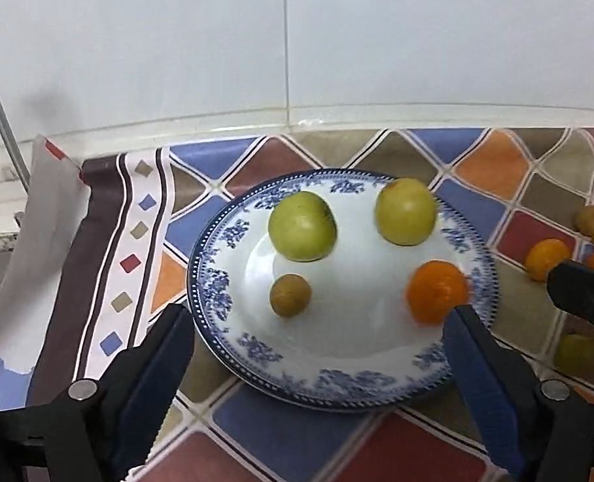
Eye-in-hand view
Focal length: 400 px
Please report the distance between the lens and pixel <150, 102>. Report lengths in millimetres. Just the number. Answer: 333
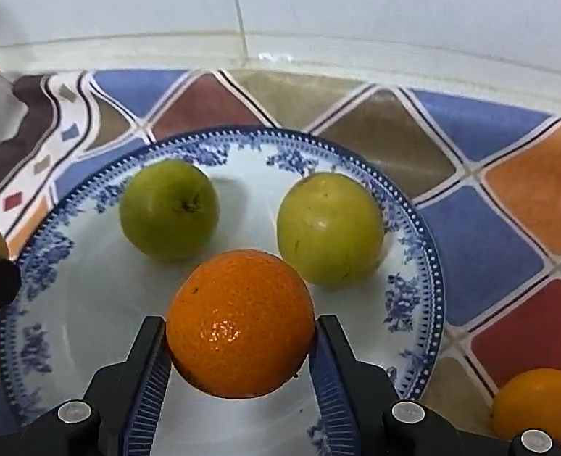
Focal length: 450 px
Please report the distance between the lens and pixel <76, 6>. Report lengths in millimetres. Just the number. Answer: 277
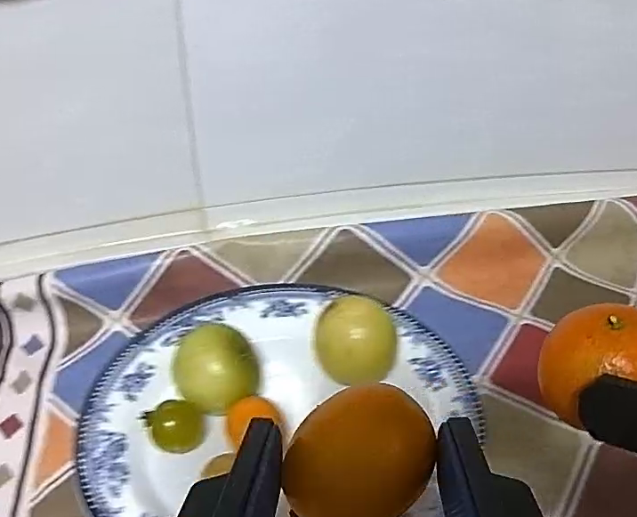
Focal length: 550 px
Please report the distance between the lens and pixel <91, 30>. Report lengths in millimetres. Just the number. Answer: 291
